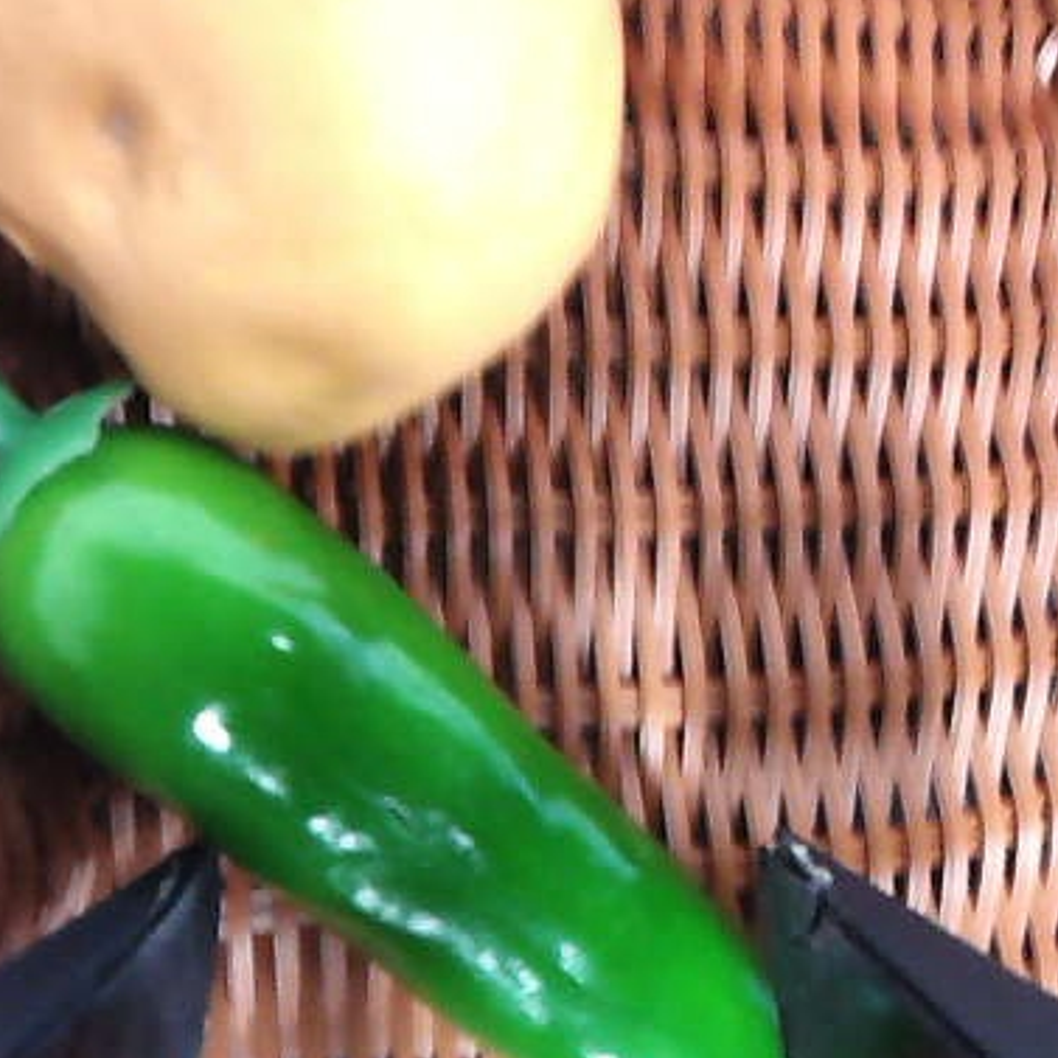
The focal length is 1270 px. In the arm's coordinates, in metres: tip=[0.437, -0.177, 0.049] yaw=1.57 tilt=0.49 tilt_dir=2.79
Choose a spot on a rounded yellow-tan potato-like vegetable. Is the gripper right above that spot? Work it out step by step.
Rounded yellow-tan potato-like vegetable: pixel (248, 158)
Where the gripper would land: (494, 879)
Offset right in the picture ≈ -0.025 m
Offset up in the picture ≈ 0.059 m
Picture right, in the arm's axes = (cos(yaw), sin(yaw)) = (cos(1.57), sin(1.57)) = (0.001, 1.000)
Picture up, in the arm's axes = (-sin(yaw), cos(yaw)) = (-1.000, 0.001)
Move = offset right * picture right + offset up * picture up = -0.025 * (0.001, 1.000) + 0.059 * (-1.000, 0.001) = (-0.059, -0.025) m
Target = tip + move = (0.437, -0.177) + (-0.059, -0.025) = (0.378, -0.202) m
Distance to move = sqrt((-0.059)^2 + (-0.025)^2) = 0.064 m
Lined up (within 0.02 m)? 0.064 >= 0.02, so no
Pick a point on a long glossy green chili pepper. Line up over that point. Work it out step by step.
Long glossy green chili pepper: pixel (380, 804)
Where the gripper would land: (494, 879)
Offset right in the picture ≈ -0.012 m
Offset up in the picture ≈ 0.009 m
Picture right, in the arm's axes = (cos(yaw), sin(yaw)) = (cos(1.57), sin(1.57)) = (0.001, 1.000)
Picture up, in the arm's axes = (-sin(yaw), cos(yaw)) = (-1.000, 0.001)
Move = offset right * picture right + offset up * picture up = -0.012 * (0.001, 1.000) + 0.009 * (-1.000, 0.001) = (-0.009, -0.012) m
Target = tip + move = (0.437, -0.177) + (-0.009, -0.012) = (0.428, -0.189) m
Distance to move = sqrt((-0.009)^2 + (-0.012)^2) = 0.015 m
Already lined up (within 0.02 m)? 0.015 < 0.02, so yes
